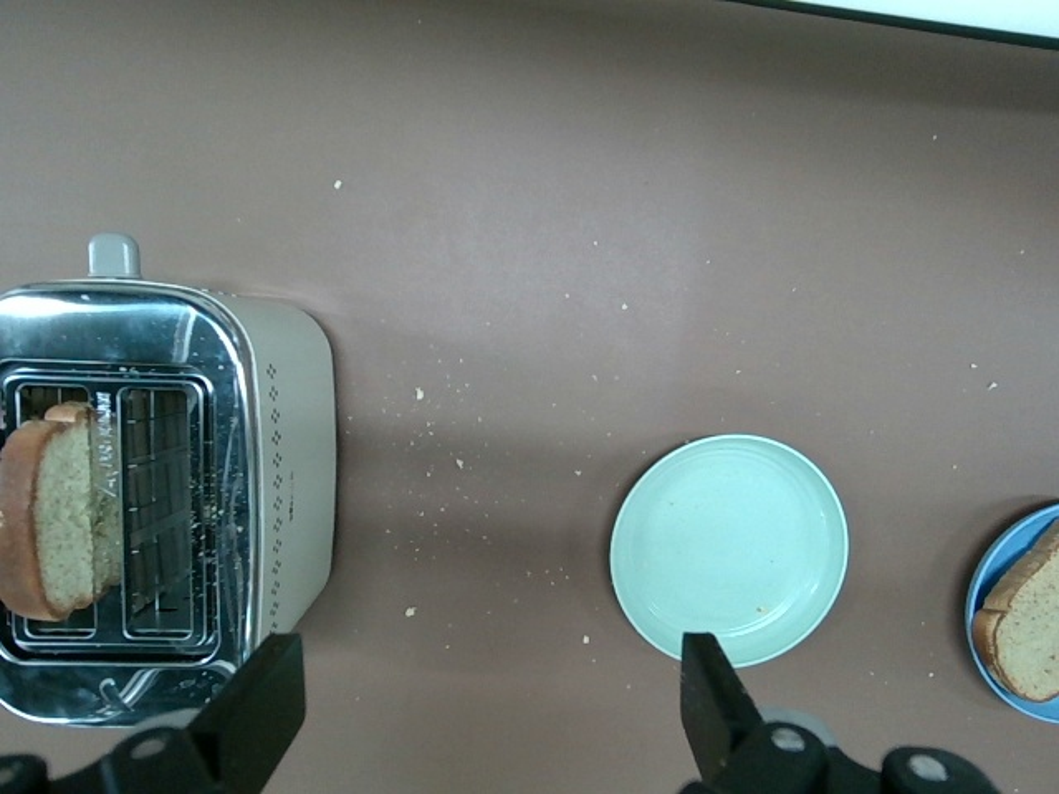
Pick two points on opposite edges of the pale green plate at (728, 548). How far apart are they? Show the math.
Physical span ≈ 20.2 cm
Edges: (611, 533), (847, 565)
Span in the image = √((847 - 611)² + (565 - 533)²) = 238 px
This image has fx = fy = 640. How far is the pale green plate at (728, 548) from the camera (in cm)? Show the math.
Distance from the camera = focal length · physical span / span in the image = 640 · 20.2 / 238 = 54.3 cm
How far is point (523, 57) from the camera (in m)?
0.502
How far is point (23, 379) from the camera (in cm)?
33.3
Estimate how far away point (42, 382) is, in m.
0.334
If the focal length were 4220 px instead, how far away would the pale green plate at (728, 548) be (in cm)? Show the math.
Distance from the camera = focal length · physical span / span in the image = 4220 · 20.2 / 238 = 358.2 cm
